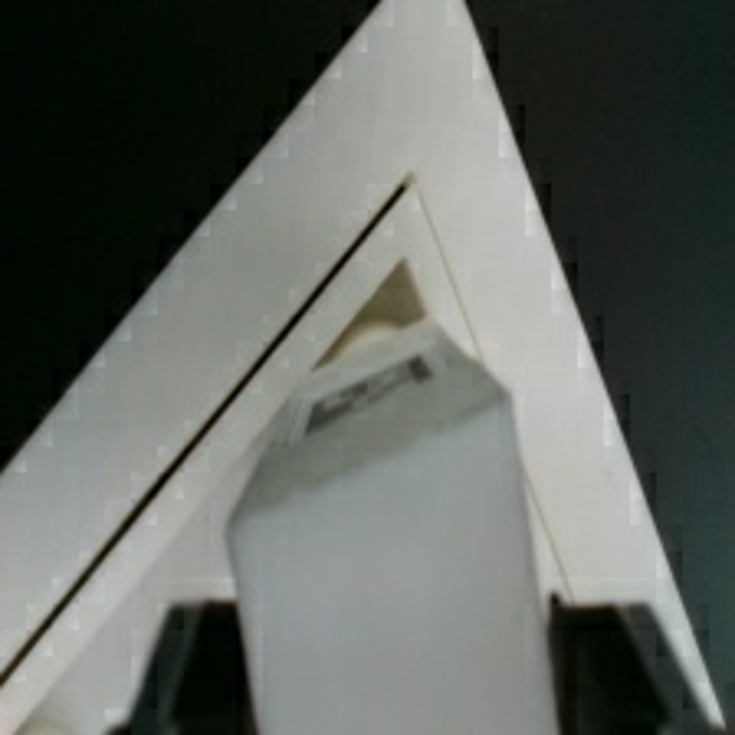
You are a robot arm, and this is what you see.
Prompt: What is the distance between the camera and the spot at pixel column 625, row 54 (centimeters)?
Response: 13.7 cm, roughly.

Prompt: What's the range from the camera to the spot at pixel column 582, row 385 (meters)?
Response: Estimated at 0.116 m.

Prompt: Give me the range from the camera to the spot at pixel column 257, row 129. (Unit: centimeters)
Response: Approximately 13.0 cm.

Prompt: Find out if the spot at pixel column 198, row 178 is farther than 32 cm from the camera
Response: no

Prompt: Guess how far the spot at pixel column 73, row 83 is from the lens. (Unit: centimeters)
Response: Around 12.8 cm.

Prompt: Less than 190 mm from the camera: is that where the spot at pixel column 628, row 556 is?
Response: yes

